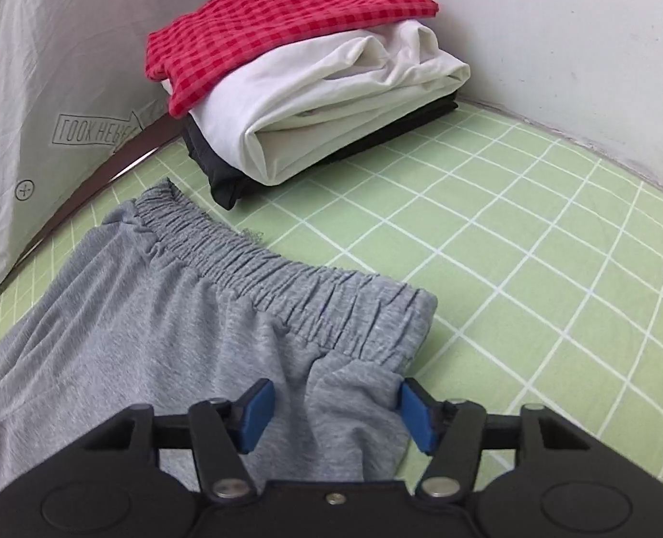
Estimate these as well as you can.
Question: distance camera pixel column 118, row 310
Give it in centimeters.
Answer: 21 centimetres.

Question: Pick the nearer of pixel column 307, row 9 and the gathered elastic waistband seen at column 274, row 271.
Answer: The gathered elastic waistband seen at column 274, row 271.

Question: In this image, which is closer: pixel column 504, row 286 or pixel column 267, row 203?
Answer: Pixel column 504, row 286.

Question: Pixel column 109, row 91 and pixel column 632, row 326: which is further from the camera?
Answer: Pixel column 109, row 91.

